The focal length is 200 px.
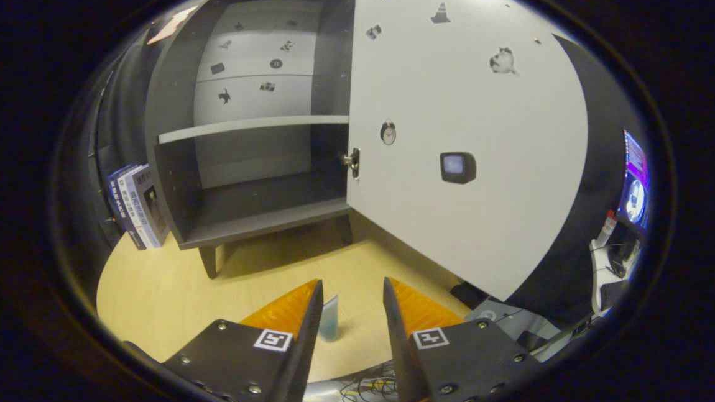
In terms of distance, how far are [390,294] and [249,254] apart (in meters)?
0.371

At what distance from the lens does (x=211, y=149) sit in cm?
43.8

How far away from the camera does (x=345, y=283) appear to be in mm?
342

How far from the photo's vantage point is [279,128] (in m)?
0.525

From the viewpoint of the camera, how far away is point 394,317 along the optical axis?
0.090 metres

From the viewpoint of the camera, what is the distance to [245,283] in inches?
12.25

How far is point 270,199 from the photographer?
419 millimetres

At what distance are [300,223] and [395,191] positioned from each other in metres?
0.178

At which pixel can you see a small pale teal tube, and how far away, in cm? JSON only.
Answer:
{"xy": [329, 319], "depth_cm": 19.6}

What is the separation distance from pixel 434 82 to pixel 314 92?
45.2cm

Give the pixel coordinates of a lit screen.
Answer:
(635,181)

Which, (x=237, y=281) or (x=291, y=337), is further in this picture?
(x=237, y=281)

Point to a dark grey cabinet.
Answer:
(171, 115)

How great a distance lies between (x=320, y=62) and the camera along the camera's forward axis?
45.3 cm

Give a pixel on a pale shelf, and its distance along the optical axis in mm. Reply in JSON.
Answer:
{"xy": [252, 124], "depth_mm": 260}

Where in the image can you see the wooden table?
[158, 289]

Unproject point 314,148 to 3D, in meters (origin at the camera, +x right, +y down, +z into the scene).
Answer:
(-0.129, -0.180, 0.583)

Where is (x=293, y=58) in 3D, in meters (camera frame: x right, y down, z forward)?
(-0.192, -0.499, 0.450)

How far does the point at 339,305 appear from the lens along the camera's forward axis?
29.6 centimetres

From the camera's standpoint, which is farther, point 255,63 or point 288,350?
point 255,63

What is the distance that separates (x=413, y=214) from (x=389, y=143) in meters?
0.119

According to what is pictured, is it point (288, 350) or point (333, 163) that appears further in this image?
point (333, 163)
